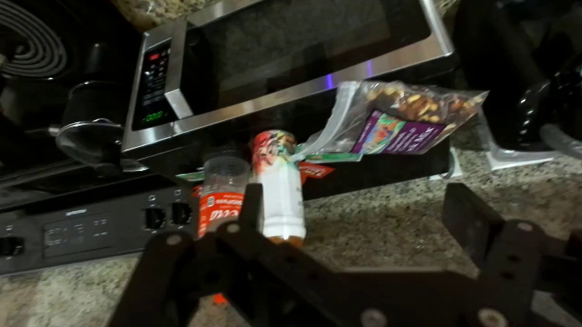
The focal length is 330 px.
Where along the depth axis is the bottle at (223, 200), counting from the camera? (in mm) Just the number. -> 426
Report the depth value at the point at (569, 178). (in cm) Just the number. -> 66.5
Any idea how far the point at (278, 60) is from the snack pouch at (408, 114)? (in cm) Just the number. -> 20.9
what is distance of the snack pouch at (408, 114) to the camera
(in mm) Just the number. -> 384
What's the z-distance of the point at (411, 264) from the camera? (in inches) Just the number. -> 27.0
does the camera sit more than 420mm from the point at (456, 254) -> yes
